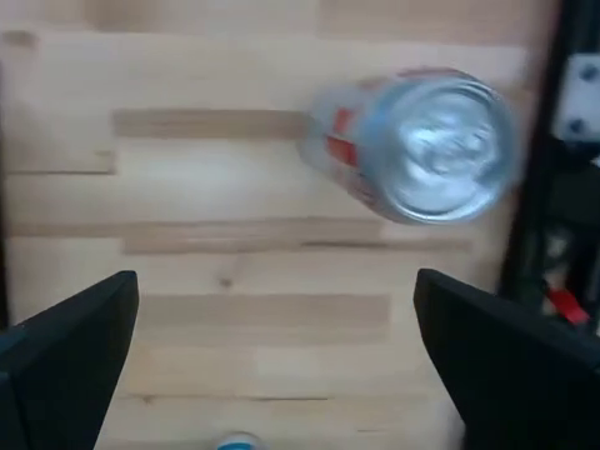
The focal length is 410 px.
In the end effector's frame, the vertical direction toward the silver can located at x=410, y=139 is up.
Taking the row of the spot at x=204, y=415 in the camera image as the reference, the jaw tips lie above it.
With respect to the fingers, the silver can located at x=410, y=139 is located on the right.
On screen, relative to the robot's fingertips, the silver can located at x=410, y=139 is higher.
